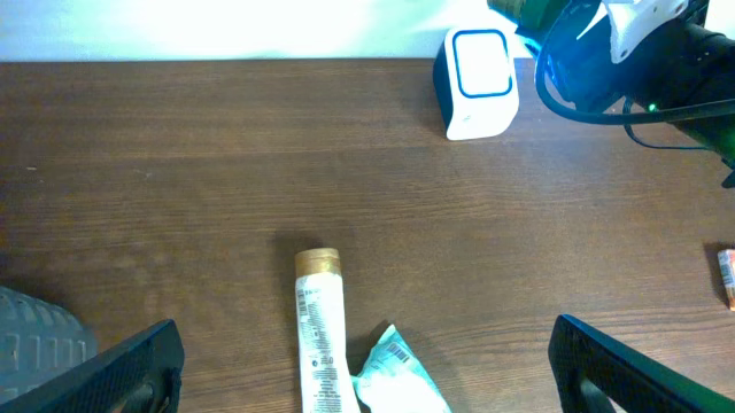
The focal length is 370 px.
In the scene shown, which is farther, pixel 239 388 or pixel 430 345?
pixel 430 345

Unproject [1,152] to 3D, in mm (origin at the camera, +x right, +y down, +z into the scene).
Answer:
(-424, -64, 425)

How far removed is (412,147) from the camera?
1.631 ft

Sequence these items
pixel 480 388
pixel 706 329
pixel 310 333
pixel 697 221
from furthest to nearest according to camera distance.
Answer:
pixel 697 221 → pixel 706 329 → pixel 480 388 → pixel 310 333

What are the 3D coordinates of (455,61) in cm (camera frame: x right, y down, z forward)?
(10.5, -18.0, 45.6)

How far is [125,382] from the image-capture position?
0.075 m

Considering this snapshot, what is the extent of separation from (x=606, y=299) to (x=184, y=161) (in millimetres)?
545

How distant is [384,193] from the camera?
46.8 centimetres

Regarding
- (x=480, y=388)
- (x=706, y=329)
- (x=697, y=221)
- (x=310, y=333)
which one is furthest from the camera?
(x=697, y=221)

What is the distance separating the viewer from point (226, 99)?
1.595ft

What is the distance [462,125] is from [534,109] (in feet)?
0.476

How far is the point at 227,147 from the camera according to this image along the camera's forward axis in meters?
0.463

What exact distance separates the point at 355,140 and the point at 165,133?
235 mm

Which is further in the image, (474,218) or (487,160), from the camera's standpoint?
(487,160)

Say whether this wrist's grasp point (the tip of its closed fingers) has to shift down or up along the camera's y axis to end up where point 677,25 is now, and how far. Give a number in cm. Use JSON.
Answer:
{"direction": "up", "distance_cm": 15.7}

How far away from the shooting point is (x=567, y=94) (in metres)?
0.301

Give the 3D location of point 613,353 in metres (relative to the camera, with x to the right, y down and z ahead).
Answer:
(0.047, 0.028, 0.071)

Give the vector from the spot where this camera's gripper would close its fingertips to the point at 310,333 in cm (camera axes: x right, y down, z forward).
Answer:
(-5.7, 9.0, 27.0)

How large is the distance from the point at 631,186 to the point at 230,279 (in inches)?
21.47

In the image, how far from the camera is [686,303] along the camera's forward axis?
0.469 m

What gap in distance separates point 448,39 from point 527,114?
0.565 feet

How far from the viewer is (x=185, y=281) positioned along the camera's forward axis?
402mm

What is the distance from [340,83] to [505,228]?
0.296 meters

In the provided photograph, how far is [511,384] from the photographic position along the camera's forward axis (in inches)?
16.07

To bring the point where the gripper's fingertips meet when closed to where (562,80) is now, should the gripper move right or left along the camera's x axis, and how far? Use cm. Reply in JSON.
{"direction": "right", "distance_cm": 15.7}

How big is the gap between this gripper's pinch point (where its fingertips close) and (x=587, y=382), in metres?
0.050
